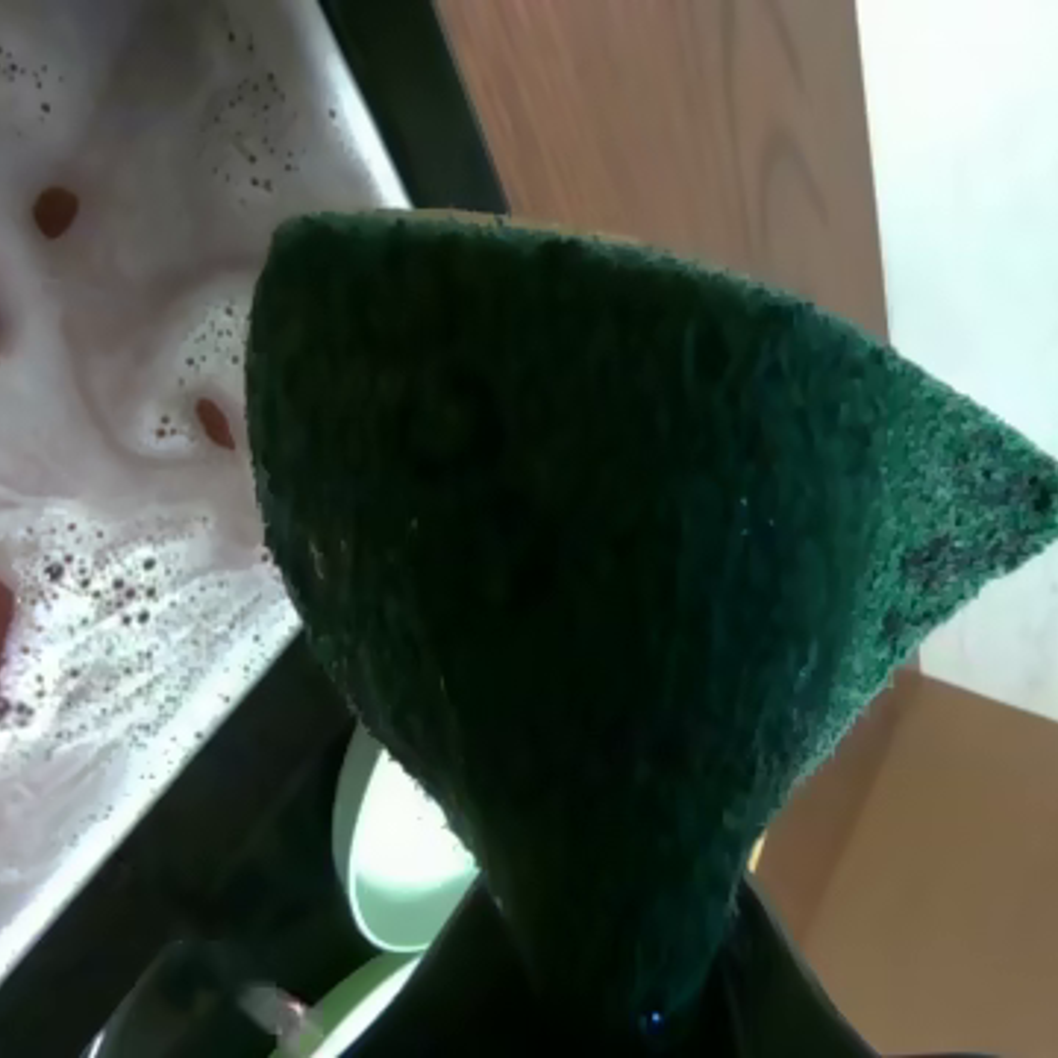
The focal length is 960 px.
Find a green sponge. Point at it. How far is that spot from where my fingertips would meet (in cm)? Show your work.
Where the fingertips would meet: at (603, 869), depth ≈ 9.5 cm
Green sponge: at (642, 509), depth ≈ 6.7 cm
Ahead = object depth - fingertip depth = 6.7 - 9.5 = -2.8 cm
Right of the fingertips ≈ 0.3 cm
Down from the fingertips ≈ -3.5 cm
Straight-line distance = √(ahead² + right² + down²) = √((-2.8)² + 0.3² + (-3.5)²) = 4.5 cm
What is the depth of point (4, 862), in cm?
21.3
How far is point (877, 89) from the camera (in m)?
0.527
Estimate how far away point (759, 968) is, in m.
0.064
